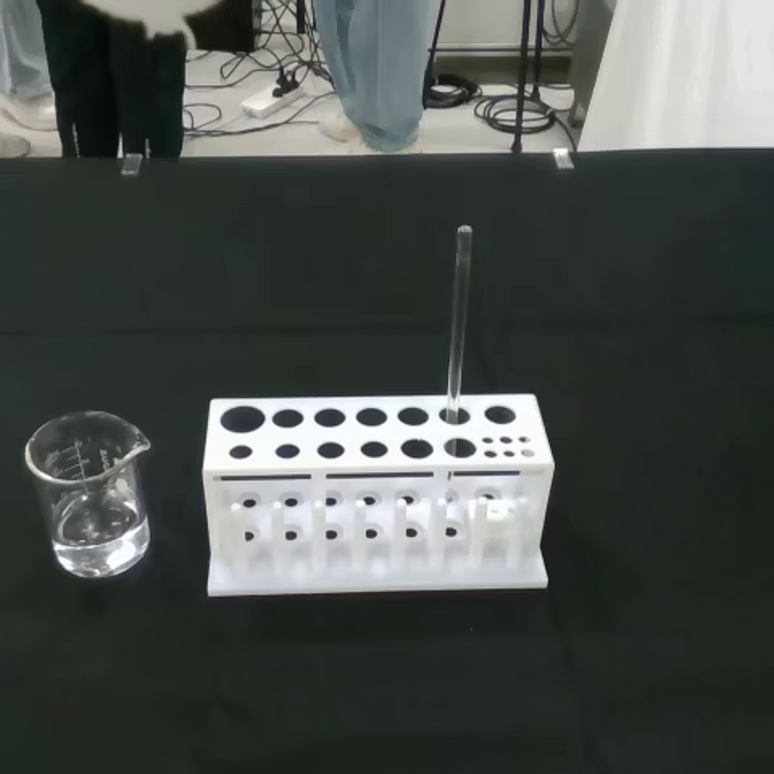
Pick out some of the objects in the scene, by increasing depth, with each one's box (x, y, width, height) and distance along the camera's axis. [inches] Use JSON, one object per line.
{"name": "glass stirring rod", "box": [447, 226, 25, 200], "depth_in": 22.2}
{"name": "white test tube rack", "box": [203, 395, 352, 202], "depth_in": 26.2}
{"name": "clear glass beaker", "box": [26, 411, 124, 166], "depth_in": 26.5}
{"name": "white power strip", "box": [242, 82, 63, 37], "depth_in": 116.3}

